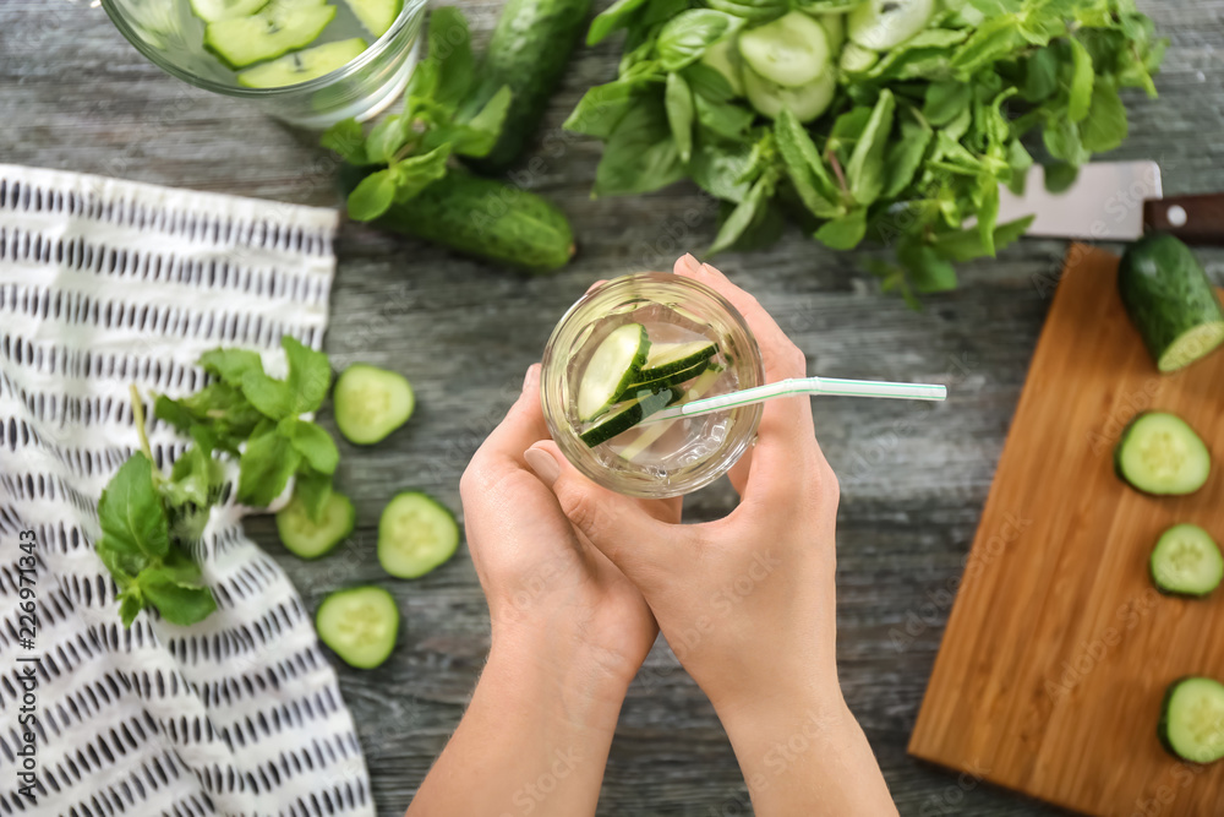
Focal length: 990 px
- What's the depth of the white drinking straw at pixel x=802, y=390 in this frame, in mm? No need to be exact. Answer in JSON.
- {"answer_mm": 332}
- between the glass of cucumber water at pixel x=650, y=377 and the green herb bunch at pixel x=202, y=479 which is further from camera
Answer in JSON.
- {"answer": "green herb bunch"}
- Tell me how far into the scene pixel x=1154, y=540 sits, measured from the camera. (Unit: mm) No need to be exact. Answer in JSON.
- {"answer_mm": 504}
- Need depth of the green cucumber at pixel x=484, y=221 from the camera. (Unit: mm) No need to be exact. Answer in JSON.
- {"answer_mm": 487}
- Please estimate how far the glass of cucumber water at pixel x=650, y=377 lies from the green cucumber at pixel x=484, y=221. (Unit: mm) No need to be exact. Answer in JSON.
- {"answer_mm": 175}
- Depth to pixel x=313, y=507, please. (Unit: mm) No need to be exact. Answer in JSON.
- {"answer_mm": 490}
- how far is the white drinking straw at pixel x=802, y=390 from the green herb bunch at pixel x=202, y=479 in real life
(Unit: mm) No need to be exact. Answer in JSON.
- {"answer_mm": 297}
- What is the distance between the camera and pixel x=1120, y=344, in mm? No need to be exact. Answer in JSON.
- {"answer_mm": 510}
